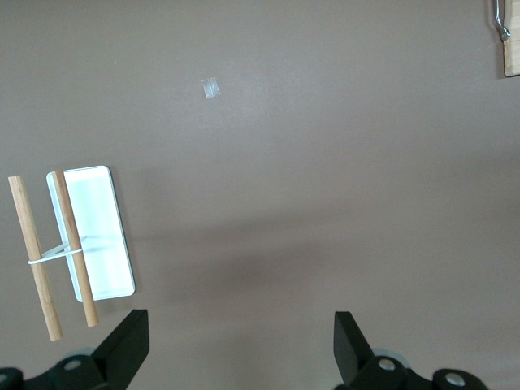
how far till the fingertips are even with the wooden stick @ x=19, y=191
Give it in millimetres. A rough figure will do. Tell me briefly.
Approximately 255 millimeters.
What's the lateral misalignment of the wooden stick @ x=19, y=191 relative to the jaws, in millimetres? A rough figure will do. Tell me briefly.
About 314 millimeters to the left, I think.
In the wrist image, what vertical offset does the wooden stick @ x=19, y=191 have from the end effector's pointing axis, in millimetres? A rough figure will do. Tell me briefly.
Around 50 millimeters up, I think.
